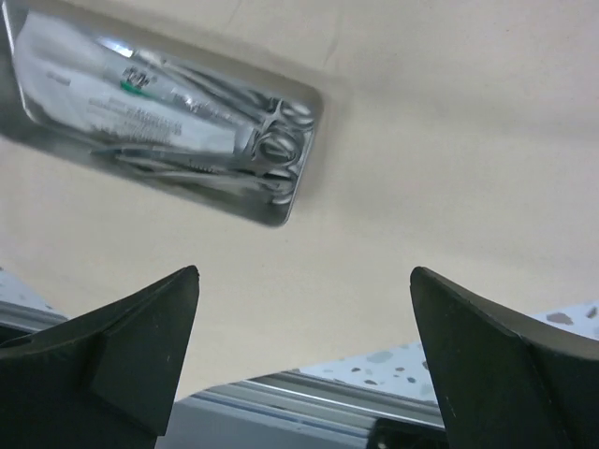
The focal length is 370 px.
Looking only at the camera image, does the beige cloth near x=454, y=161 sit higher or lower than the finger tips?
Higher

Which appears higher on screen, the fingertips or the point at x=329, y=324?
The fingertips

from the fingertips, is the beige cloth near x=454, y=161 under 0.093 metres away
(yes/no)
No

